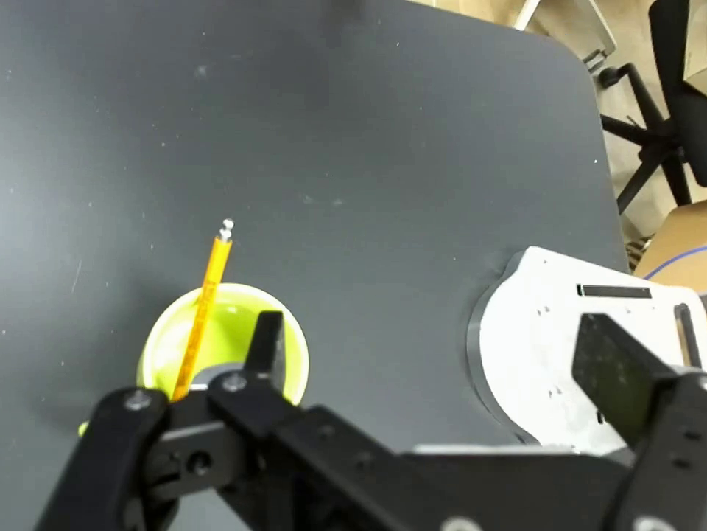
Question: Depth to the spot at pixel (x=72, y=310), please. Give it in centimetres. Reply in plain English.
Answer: The distance between the lens and the spot at pixel (x=72, y=310) is 34.1 centimeters.

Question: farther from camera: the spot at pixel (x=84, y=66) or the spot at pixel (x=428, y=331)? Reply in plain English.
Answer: Given the spot at pixel (x=84, y=66) and the spot at pixel (x=428, y=331), the farther one from the lens is the spot at pixel (x=428, y=331).

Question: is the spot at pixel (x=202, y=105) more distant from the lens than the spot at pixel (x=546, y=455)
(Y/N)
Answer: Y

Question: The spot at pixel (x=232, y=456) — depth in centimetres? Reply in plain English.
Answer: The spot at pixel (x=232, y=456) has a depth from the camera of 11.4 centimeters.

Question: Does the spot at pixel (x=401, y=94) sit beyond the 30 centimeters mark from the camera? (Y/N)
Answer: Y

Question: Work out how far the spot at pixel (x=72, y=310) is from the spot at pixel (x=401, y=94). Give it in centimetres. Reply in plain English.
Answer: The 3D distance between the spot at pixel (x=72, y=310) and the spot at pixel (x=401, y=94) comes to 33.2 centimeters.

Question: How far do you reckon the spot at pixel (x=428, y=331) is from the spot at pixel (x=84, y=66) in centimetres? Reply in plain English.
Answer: The estimated distance from the spot at pixel (x=84, y=66) to the spot at pixel (x=428, y=331) is 33.0 centimeters.

